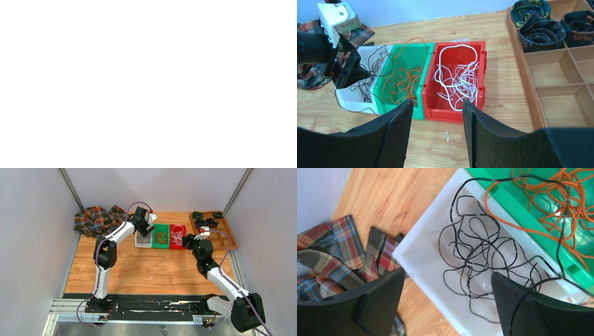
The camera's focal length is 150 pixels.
Tell me which of the green bin seen at (412, 52) and the red bin seen at (444, 113) sits nearer to the lens.
Answer:
The red bin.
depth from camera for the wooden tray seen at (525, 77)
No need to be exact. Say it as you would aloud.
Answer:
Thirty-two centimetres.
Tell me the distance from the camera to pixel (464, 51). No need to be exact. Say it as you would aloud.
Answer:
Thirty-seven centimetres.
